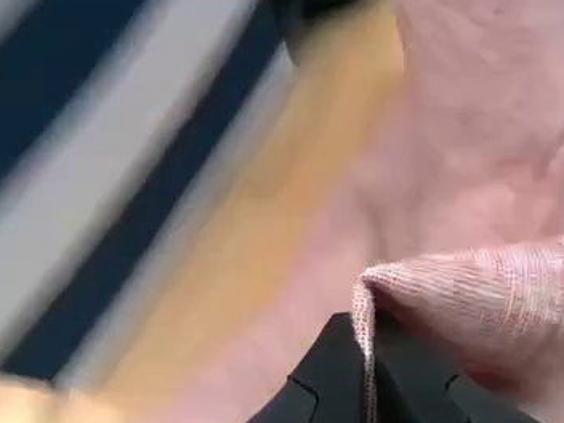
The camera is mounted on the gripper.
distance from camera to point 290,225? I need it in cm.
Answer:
38.6
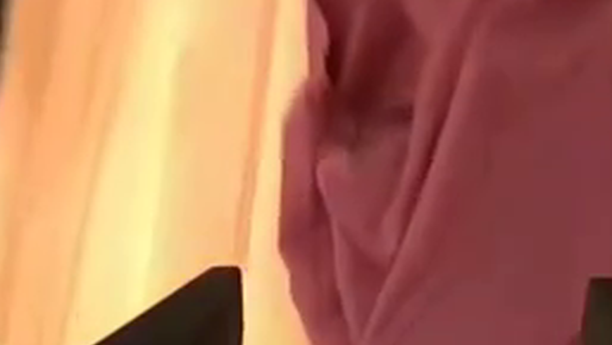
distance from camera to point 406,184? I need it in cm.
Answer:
21.9
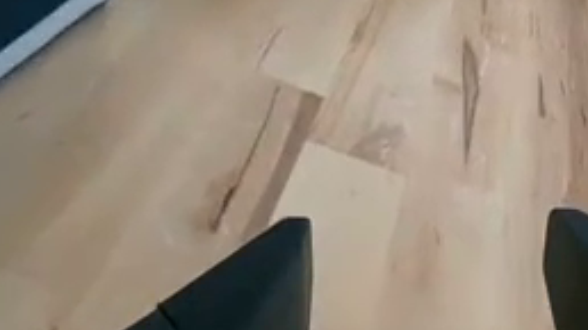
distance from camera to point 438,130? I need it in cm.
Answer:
34.1
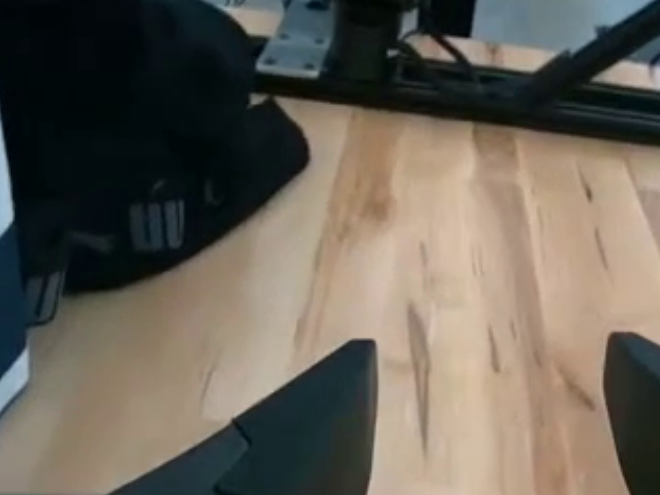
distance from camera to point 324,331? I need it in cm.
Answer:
36.1
